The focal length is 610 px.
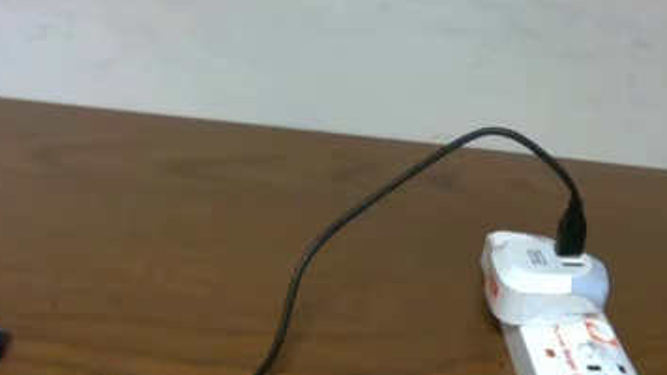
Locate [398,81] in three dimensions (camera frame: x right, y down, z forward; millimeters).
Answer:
(66, -103, 601)

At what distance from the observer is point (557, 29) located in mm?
568

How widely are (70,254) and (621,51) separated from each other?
1.667ft

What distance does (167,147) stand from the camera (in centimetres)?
56.9

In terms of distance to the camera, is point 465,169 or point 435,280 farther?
point 465,169

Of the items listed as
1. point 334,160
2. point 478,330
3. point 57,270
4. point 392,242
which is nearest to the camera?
point 478,330

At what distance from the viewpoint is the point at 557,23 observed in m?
0.56

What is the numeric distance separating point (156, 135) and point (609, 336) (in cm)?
42.9

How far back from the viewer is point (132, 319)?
36.5 cm

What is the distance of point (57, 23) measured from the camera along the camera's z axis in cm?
59.7

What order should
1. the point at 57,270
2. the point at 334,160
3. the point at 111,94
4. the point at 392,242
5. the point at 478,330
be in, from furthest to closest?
the point at 111,94, the point at 334,160, the point at 392,242, the point at 57,270, the point at 478,330

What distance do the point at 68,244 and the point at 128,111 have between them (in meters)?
0.23

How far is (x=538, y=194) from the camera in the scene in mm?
548

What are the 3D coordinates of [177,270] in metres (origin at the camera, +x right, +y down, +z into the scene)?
(-0.098, 0.055, 0.410)

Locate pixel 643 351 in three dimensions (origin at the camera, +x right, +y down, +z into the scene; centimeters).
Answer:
(20.1, 10.6, 36.2)

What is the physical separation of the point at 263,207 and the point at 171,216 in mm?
67

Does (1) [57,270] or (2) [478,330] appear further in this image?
(1) [57,270]

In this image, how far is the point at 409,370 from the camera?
338 millimetres

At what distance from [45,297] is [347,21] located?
346 millimetres

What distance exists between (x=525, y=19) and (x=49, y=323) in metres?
0.46

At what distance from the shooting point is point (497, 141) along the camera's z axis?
0.63 meters

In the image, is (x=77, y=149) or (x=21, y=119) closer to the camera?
(x=77, y=149)

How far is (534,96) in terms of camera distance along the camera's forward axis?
1.966 feet
